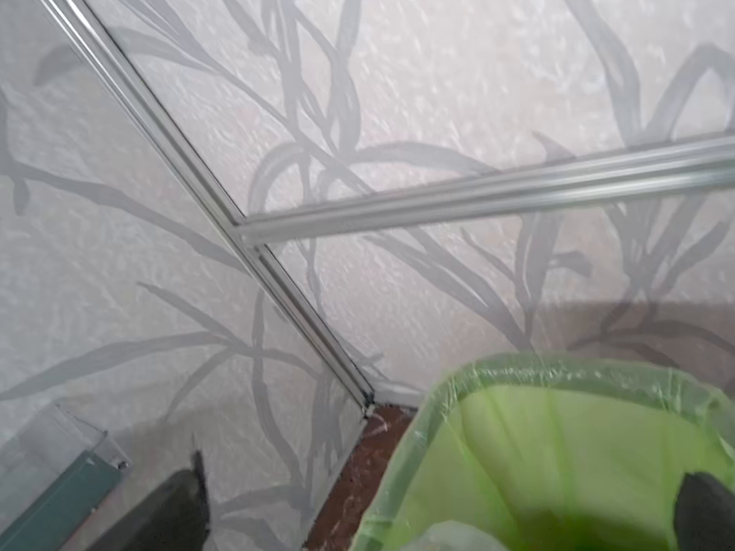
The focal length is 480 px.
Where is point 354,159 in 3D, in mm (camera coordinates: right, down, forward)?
(-13, -133, 582)

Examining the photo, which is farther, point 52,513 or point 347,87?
point 52,513

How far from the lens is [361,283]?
29.94 inches

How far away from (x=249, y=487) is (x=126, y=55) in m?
0.626

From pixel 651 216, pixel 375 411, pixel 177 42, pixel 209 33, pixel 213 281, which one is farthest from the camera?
pixel 375 411

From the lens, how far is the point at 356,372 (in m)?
0.957

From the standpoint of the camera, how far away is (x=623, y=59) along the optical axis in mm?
342

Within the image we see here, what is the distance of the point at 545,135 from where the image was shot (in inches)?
16.74

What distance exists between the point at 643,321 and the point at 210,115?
1.972ft

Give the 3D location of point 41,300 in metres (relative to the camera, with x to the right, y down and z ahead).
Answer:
(-0.384, 0.023, 0.644)

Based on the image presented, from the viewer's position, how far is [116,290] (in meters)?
0.699

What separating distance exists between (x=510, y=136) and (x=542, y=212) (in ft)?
0.296

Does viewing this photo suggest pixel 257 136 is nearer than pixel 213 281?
Yes

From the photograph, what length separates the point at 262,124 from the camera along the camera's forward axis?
627 mm

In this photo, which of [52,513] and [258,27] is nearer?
[258,27]

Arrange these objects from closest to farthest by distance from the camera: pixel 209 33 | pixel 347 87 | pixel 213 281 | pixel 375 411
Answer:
pixel 347 87
pixel 209 33
pixel 213 281
pixel 375 411

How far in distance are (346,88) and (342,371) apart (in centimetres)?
56.5

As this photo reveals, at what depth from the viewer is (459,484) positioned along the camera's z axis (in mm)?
438

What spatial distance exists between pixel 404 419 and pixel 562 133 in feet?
1.904

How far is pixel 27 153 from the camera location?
0.629 meters

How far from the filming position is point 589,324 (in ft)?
1.850

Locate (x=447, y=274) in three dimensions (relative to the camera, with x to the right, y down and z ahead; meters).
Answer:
(0.109, -0.002, 0.641)

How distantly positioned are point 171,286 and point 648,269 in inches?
25.01
